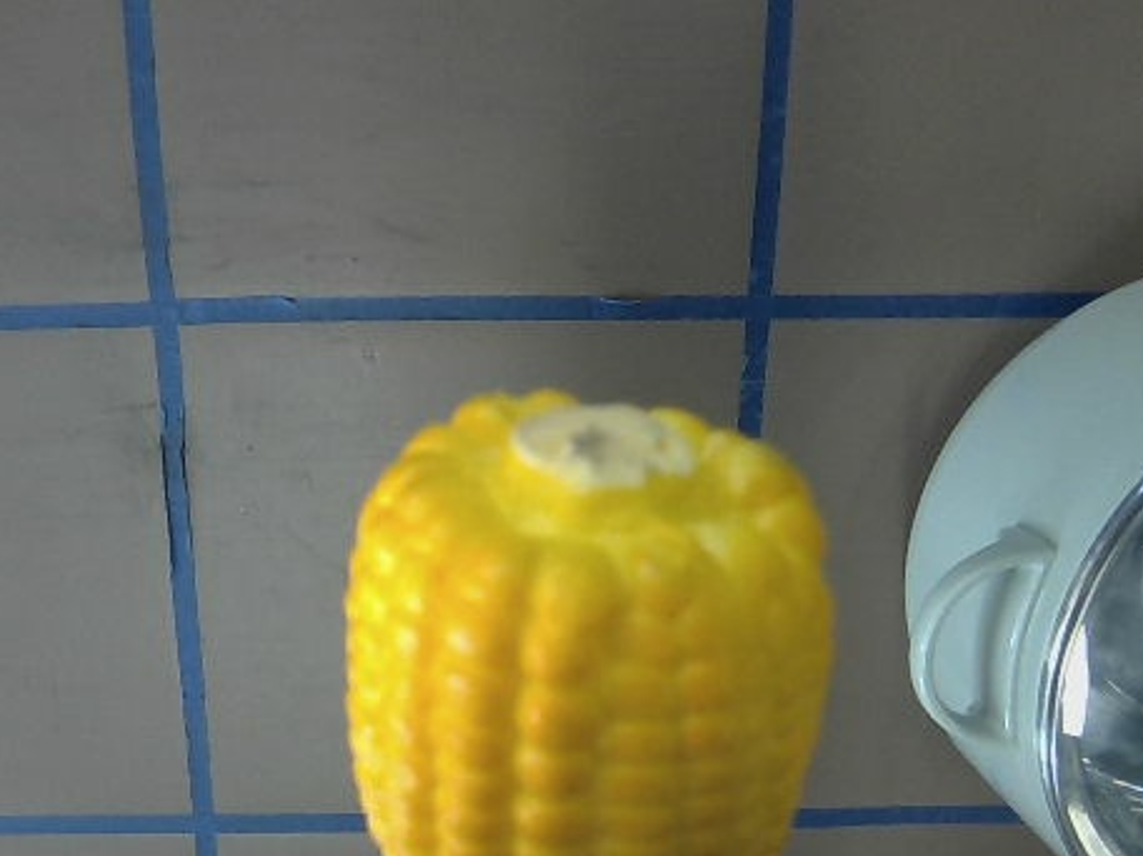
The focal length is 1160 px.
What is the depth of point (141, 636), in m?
0.508
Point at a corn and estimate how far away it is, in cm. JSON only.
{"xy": [591, 609], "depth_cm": 10.5}
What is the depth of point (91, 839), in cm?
53.9
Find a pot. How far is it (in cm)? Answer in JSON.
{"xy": [1086, 534], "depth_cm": 36.5}
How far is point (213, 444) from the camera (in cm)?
48.2
